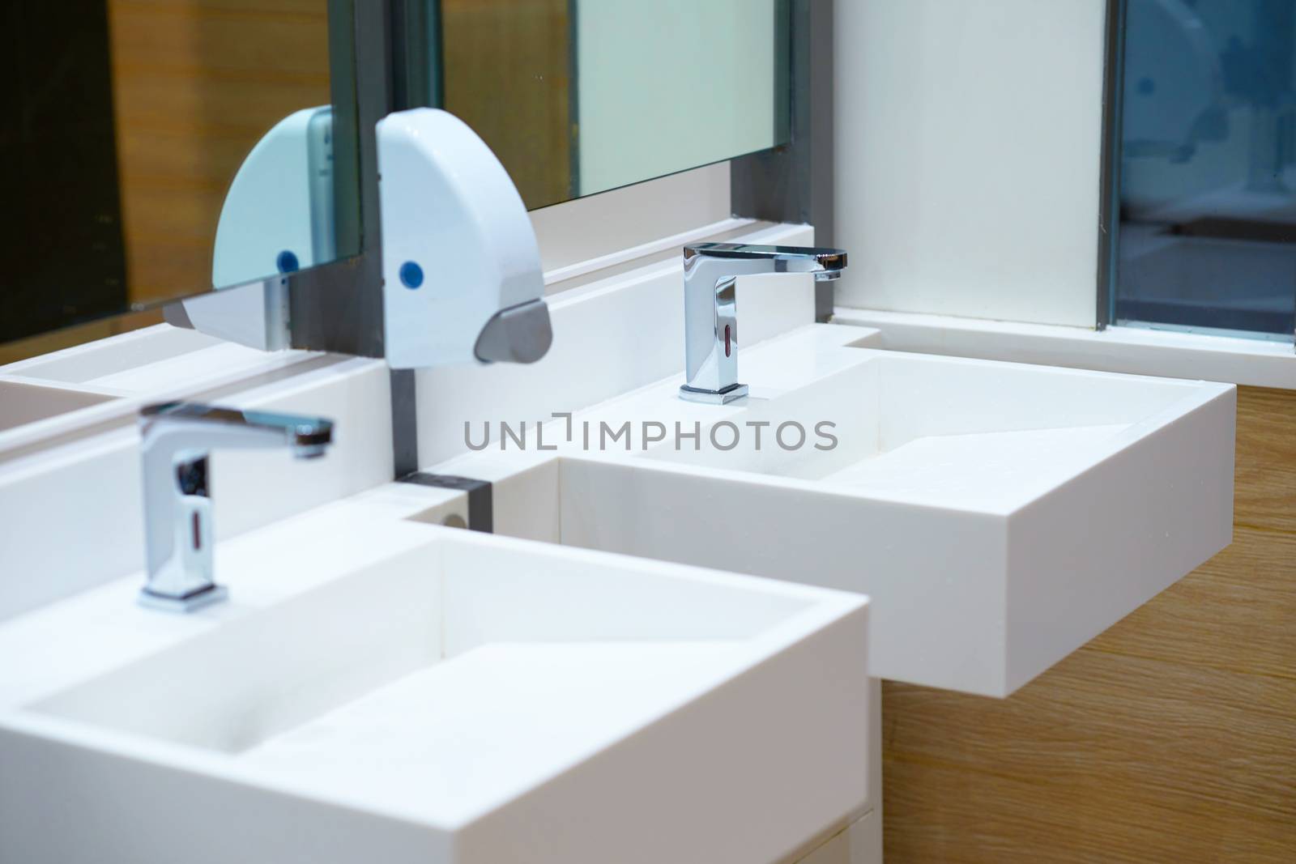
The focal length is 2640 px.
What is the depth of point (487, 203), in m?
1.929
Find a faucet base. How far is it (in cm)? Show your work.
Position in the image: (185, 600)
Edges: (140, 602), (228, 596)
Span in the image = sqrt((228 - 140)^2 + (602 - 596)^2) = 88 px
Actual span: about 6.0 cm
Depth = focal length * actual span / span in the image = 2640 * 6.0 / 88 = 180.0 cm
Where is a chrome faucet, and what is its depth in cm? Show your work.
Position in the image: (192, 490)
Edges: (140, 602), (241, 412)
Span in the image = sqrt((241 - 140)^2 + (602 - 412)^2) = 215 px
Actual span: about 14.4 cm
Depth = focal length * actual span / span in the image = 2640 * 14.4 / 215 = 176.8 cm
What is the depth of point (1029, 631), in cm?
201.8
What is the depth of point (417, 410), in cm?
208.1
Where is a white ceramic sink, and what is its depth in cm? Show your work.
Position in the image: (907, 494)
Edges: (441, 468), (1231, 513)
Span in the image = sqrt((1231 - 441)^2 + (513 - 468)^2) = 791 px
Actual span: about 63.6 cm
Depth = focal length * actual span / span in the image = 2640 * 63.6 / 791 = 212.3 cm
